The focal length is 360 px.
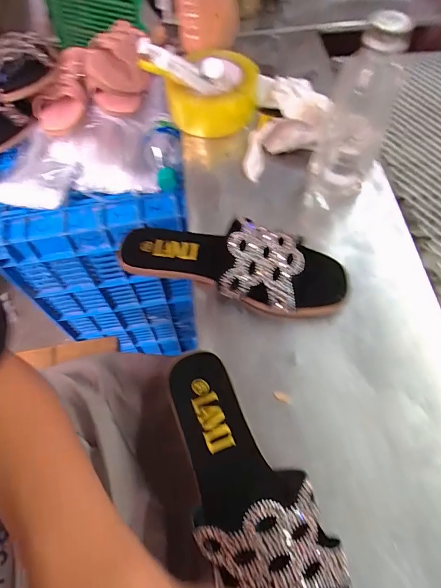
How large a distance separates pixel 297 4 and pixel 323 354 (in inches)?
24.65

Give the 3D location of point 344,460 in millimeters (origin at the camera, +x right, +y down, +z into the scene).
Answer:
(102, 137, 298)

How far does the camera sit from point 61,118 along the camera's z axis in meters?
0.653

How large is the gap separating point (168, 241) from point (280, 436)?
0.227m

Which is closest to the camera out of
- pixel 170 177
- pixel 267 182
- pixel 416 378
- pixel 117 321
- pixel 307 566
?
pixel 307 566

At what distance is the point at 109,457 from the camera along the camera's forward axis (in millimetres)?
370

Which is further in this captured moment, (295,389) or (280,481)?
(295,389)

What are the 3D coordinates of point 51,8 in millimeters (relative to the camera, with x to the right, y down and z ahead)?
(-661, -1117, 1421)

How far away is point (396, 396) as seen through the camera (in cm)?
32.2

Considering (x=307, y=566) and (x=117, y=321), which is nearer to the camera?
(x=307, y=566)

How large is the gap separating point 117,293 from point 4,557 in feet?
1.631

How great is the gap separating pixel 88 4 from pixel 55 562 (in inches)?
67.58

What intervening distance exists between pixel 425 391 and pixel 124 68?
651 millimetres

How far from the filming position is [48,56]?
1.951 feet

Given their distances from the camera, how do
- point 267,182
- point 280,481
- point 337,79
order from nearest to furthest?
point 280,481, point 337,79, point 267,182

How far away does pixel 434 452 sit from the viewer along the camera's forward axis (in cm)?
30.0

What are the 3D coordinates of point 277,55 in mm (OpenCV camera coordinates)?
(91, -381, 578)

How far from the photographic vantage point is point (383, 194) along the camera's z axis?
0.415m

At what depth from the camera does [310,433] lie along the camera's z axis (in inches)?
12.26

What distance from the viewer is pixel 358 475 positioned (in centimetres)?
29.3

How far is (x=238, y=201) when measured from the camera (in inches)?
17.74

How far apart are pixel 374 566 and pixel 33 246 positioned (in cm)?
57.5

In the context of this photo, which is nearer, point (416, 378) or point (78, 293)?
point (416, 378)
